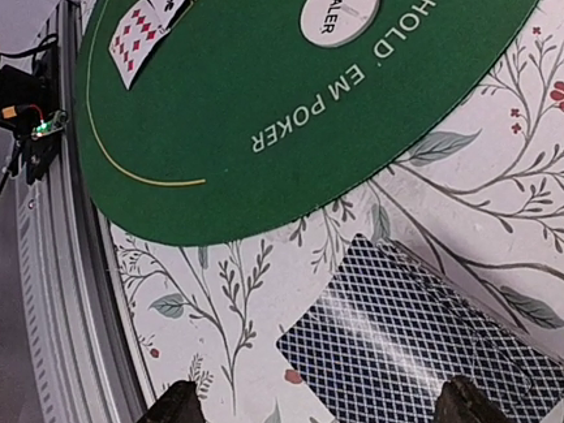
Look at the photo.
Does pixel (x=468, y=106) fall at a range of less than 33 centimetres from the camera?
yep

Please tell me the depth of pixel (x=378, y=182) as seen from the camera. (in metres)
It's 0.187 metres away.

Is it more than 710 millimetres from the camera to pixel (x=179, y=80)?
nope

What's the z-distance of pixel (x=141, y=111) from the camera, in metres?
I'd estimate 0.315 metres.

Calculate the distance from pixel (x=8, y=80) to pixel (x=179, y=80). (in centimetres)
Approximately 25.6 centimetres.

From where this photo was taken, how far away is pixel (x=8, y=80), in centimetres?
40.4 centimetres or so.

